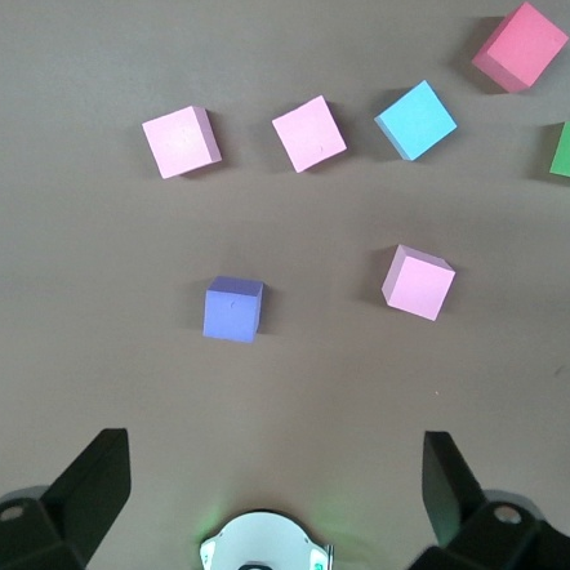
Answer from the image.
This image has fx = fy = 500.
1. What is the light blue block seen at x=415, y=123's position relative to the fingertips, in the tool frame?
right by 12.5 cm, then up by 18.6 cm, then forward by 38.2 cm
